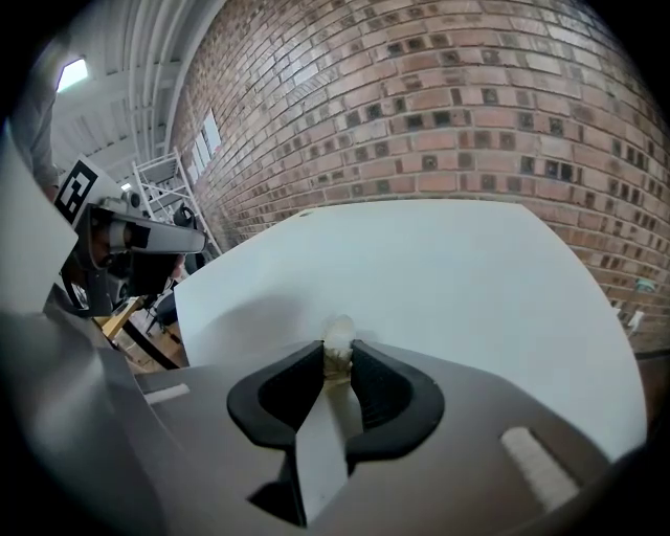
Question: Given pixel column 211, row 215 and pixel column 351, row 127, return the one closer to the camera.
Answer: pixel column 351, row 127

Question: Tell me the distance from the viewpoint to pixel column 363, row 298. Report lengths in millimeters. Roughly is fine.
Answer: 172

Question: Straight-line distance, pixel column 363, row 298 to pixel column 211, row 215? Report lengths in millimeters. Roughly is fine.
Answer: 2145

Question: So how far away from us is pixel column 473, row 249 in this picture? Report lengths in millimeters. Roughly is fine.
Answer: 186

